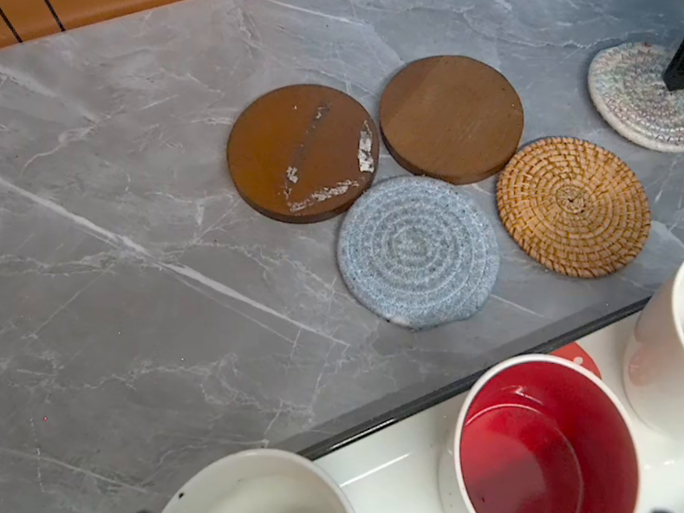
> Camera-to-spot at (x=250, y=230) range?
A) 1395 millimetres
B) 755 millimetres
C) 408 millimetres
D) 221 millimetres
C)
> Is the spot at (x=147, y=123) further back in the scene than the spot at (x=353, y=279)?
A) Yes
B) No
A)
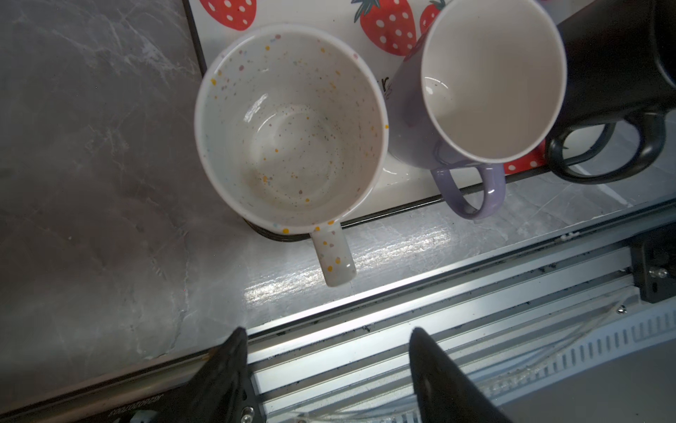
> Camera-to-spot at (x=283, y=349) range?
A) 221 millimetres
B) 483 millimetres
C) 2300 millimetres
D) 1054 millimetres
A)
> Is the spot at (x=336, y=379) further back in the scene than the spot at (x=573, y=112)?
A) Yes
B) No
A)
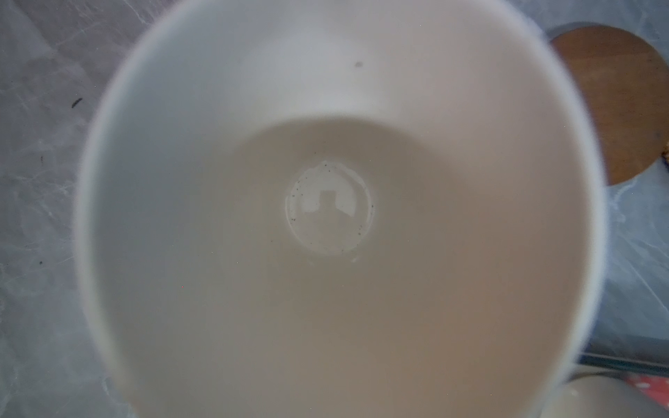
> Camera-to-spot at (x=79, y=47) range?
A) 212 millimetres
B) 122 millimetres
A)
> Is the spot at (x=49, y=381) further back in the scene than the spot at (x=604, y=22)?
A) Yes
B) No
A)
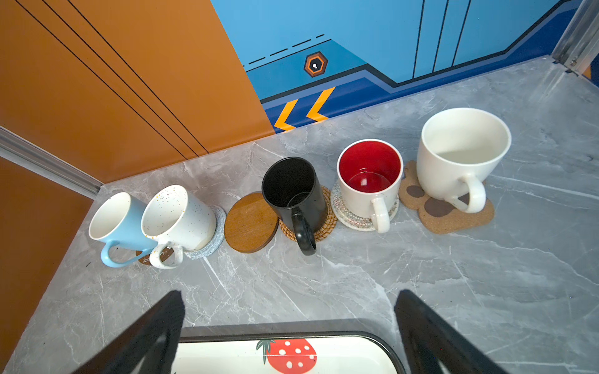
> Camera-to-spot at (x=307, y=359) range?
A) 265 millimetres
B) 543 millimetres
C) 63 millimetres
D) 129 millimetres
A)
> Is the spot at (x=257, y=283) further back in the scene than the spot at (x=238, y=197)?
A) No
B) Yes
A)
